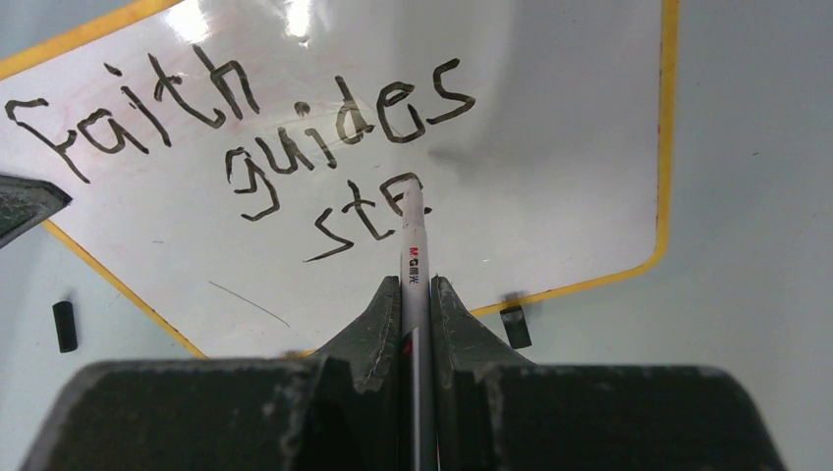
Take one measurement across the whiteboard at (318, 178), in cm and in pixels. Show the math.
True size ≈ 29.2 cm
Endpoints: (31, 178), (666, 178)
Apparent size = 666 - 31 = 635 px
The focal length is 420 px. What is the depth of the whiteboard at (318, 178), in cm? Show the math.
Distance from the camera = focal length · true size / apparent size = 420 · 29.2 / 635 = 19.3 cm
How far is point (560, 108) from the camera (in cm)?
17.6
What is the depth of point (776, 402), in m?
0.23
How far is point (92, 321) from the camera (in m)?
0.35
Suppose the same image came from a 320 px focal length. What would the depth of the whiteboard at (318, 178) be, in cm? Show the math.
Distance from the camera = focal length · true size / apparent size = 320 · 29.2 / 635 = 14.7 cm
